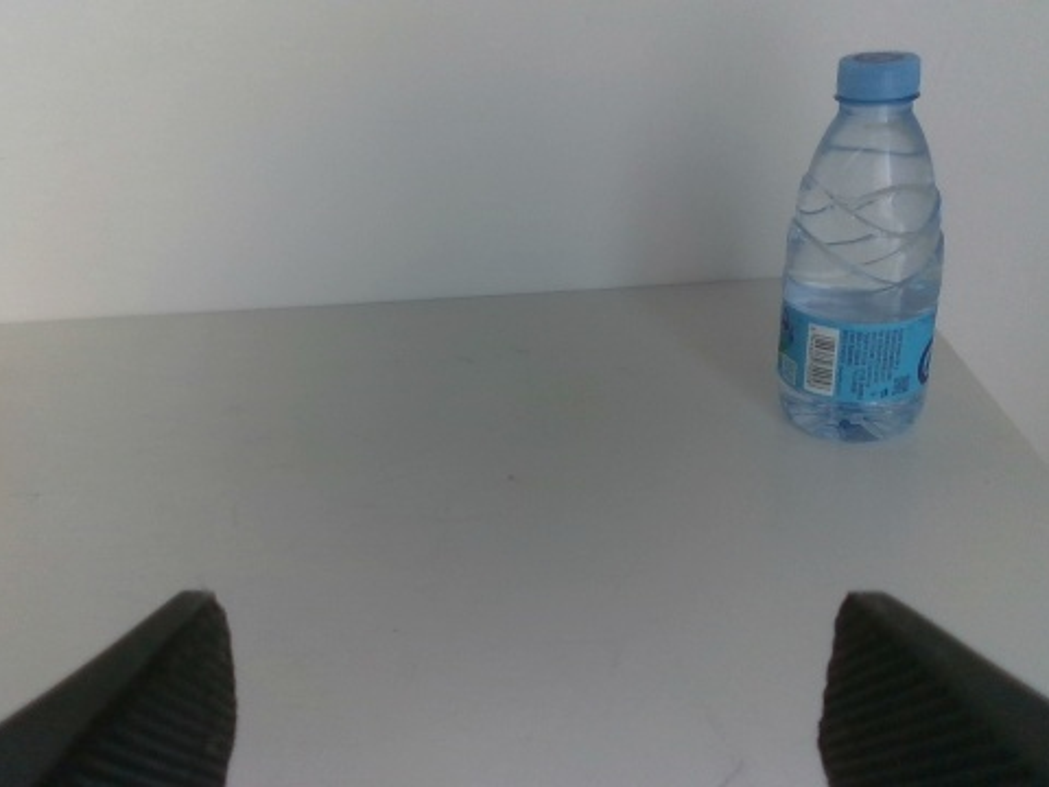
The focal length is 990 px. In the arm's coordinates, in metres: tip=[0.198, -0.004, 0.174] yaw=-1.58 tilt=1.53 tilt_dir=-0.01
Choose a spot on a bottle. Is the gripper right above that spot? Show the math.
Bottle: at (862, 276)
Spot straight below the gripper: below the image
Error right in the image: about 0.146 m
Error up in the image: about 0.299 m
Image right, in the arm's axes = (cos(yaw), sin(yaw)) = (cos(-1.58), sin(-1.58)) = (-0.009, -1.000)
Image up, in the arm's axes = (-sin(yaw), cos(yaw)) = (1.000, -0.009)
Move = error right * image right + error up * image up = 0.146 * (-0.009, -1.000) + 0.299 * (1.000, -0.009) = (0.298, -0.149) m
New position = tip + move = (0.198, -0.004) + (0.298, -0.149) = (0.496, -0.153) m
Length of the move = sqrt(0.298^2 + (-0.149)^2) = 0.333 m
Lined up (within 0.02 m)? 0.333 >= 0.02, so no
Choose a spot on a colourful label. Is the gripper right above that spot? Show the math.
Colourful label: at (846, 361)
Spot straight below the gripper: below the image
Error right in the image: about 0.140 m
Error up in the image: about 0.297 m
Image right, in the arm's axes = (cos(yaw), sin(yaw)) = (cos(-1.58), sin(-1.58)) = (-0.009, -1.000)
Image up, in the arm's axes = (-sin(yaw), cos(yaw)) = (1.000, -0.009)
Move = error right * image right + error up * image up = 0.140 * (-0.009, -1.000) + 0.297 * (1.000, -0.009) = (0.296, -0.143) m
New position = tip + move = (0.198, -0.004) + (0.296, -0.143) = (0.494, -0.147) m
Length of the move = sqrt(0.296^2 + (-0.143)^2) = 0.329 m
Lined up (within 0.02 m)? 0.329 >= 0.02, so no
